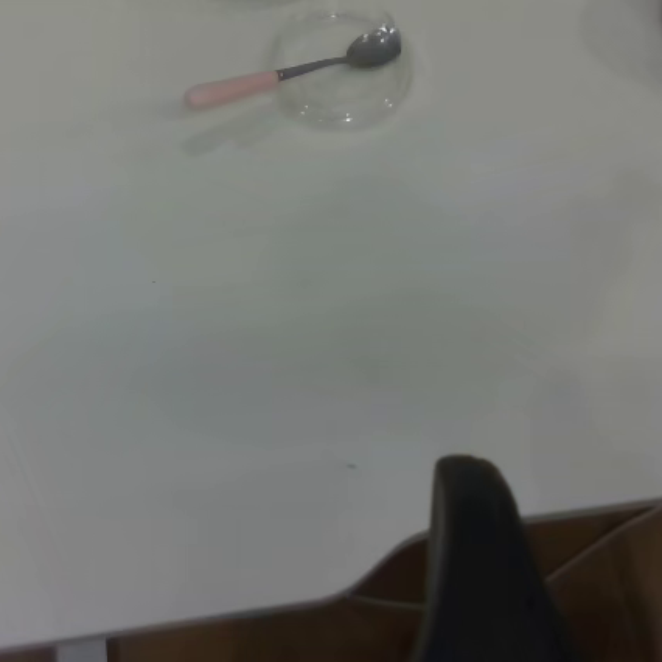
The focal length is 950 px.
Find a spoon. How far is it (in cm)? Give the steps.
Pixel: (376, 47)
Endpoints: (192, 106), (399, 40)
Size in pixels = √((399 - 192)² + (106 - 40)²) = 217 px
Actual size ≈ 13.2 cm
Depth = focal length · actual size / size in pixels = 950 · 13.2 / 217 = 57.8 cm
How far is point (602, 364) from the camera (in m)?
0.494
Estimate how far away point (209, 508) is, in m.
0.466
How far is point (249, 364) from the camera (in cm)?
49.8
